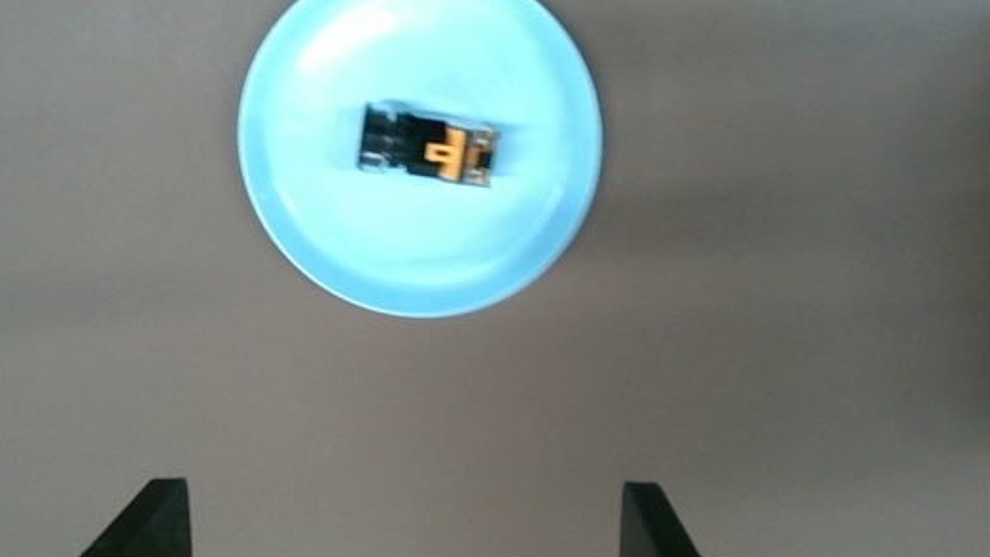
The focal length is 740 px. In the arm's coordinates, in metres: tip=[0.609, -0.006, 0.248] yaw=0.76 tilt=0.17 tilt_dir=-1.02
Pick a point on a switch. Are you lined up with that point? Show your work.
Switch: pixel (432, 146)
Where the gripper would land: (447, 244)
Offset right in the picture ≈ -0.004 m
Offset up in the picture ≈ 0.058 m
Picture right, in the arm's axes = (cos(yaw), sin(yaw)) = (cos(0.76), sin(0.76)) = (0.725, 0.689)
Picture up, in the arm's axes = (-sin(yaw), cos(yaw)) = (-0.689, 0.725)
Move = offset right × picture right + offset up × picture up = -0.004 × (0.725, 0.689) + 0.058 × (-0.689, 0.725) = (-0.043, 0.039) m
New position = tip + move = (0.609, -0.006) + (-0.043, 0.039) = (0.566, 0.033) m
Length of the move = √((-0.043)² + 0.039²) = 0.058 m
Lined up (within 0.02 m)? 0.058 ≥ 0.02, so no
